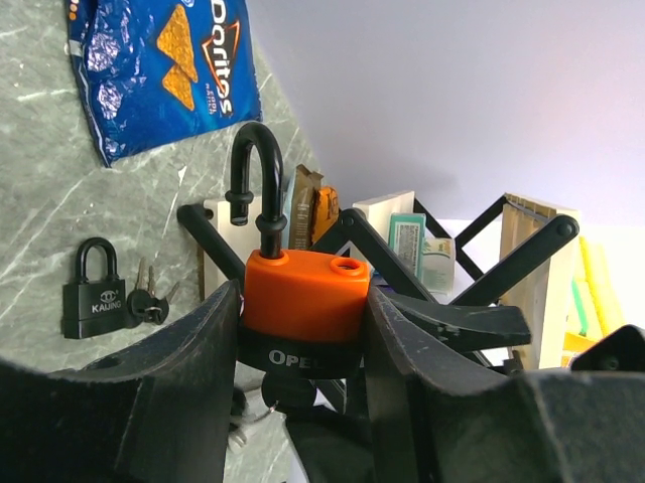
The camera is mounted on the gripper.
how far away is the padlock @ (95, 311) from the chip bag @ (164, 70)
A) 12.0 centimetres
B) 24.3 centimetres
B) 24.3 centimetres
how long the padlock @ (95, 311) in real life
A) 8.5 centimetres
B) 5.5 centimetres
A) 8.5 centimetres
